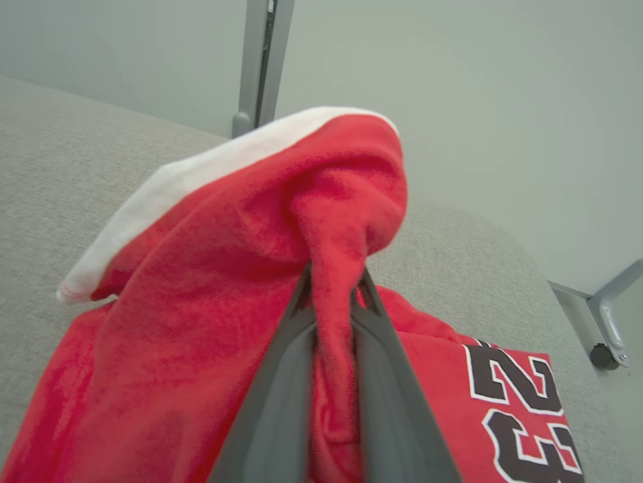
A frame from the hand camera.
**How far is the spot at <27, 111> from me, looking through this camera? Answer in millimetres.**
290

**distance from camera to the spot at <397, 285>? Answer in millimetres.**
273

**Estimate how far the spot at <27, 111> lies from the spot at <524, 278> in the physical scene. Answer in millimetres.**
516

